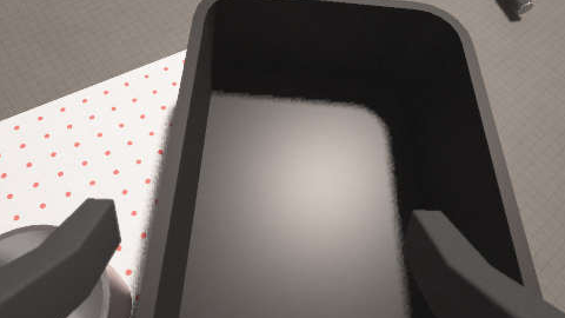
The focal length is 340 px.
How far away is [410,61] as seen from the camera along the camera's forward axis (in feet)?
0.94

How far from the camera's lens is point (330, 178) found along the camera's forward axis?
0.28 metres

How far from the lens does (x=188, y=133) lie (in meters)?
0.20

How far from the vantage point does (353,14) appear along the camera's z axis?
0.25m

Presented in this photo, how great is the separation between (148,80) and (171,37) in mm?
54

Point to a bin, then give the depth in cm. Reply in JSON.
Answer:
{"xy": [319, 181], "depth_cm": 27.4}

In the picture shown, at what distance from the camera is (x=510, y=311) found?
0.08m

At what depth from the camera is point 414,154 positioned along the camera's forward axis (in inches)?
11.38

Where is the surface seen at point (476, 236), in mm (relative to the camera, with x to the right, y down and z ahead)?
(111, 44, 211)

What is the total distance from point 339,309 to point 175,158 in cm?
15.2

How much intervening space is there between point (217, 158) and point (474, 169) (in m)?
0.17

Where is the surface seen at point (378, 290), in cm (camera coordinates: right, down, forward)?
(6.5, 9.1, 24.8)

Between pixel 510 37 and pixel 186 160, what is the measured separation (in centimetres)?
36.3

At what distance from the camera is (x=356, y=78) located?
1.038 feet

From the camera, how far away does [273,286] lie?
238 mm
